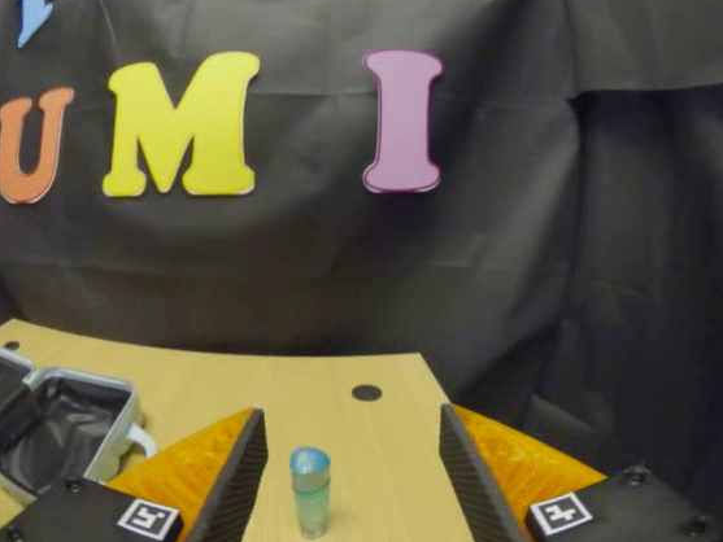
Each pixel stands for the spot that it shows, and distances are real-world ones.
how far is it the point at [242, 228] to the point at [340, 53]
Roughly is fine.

Roughly 454 millimetres

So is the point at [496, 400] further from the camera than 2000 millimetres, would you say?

No

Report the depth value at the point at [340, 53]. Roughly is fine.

Roughly 767 millimetres

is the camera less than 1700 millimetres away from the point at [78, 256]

Yes

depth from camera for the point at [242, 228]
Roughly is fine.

Roughly 824 millimetres

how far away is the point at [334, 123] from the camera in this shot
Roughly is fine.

Roughly 792 millimetres

